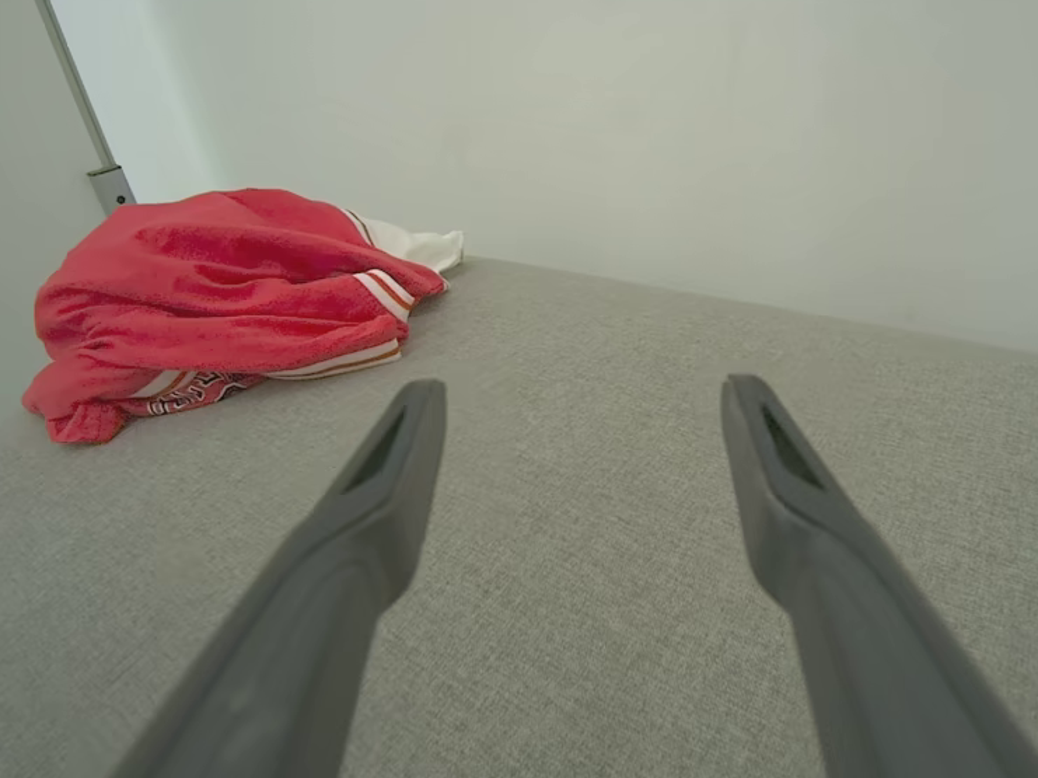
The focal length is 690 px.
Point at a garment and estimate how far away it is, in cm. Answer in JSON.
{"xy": [213, 304], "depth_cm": 36.2}
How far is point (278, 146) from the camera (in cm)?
91.6
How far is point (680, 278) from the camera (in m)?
0.65
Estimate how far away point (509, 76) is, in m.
0.66
